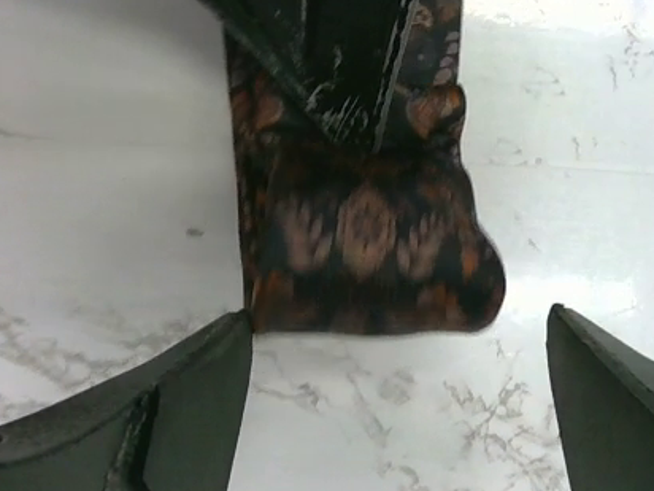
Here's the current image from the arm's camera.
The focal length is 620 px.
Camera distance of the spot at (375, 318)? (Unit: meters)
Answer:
Its depth is about 0.143 meters.
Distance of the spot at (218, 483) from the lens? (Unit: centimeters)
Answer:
About 12.6 centimeters.
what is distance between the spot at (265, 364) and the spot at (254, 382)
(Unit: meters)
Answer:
Just about 0.007 meters.
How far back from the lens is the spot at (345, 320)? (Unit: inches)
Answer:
Roughly 5.6 inches from the viewpoint.
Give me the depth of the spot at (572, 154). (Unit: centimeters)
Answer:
About 19.8 centimeters from the camera.
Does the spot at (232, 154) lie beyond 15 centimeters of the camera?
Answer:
Yep
